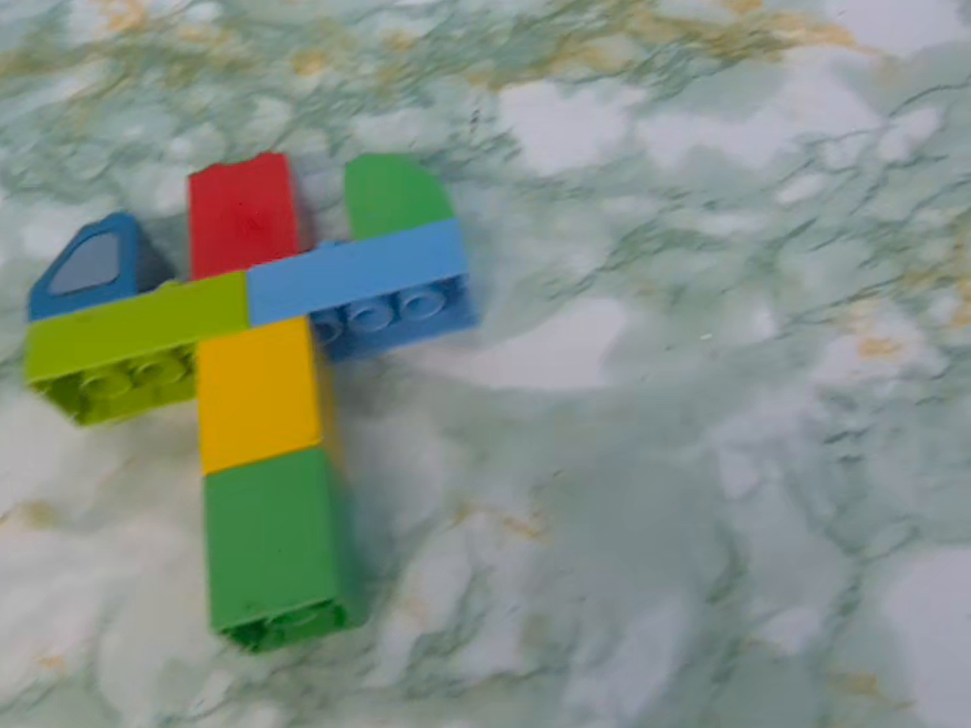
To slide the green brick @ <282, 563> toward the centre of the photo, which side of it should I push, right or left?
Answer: Left
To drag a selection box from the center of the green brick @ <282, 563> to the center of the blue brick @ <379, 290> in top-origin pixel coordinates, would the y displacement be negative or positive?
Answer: Negative
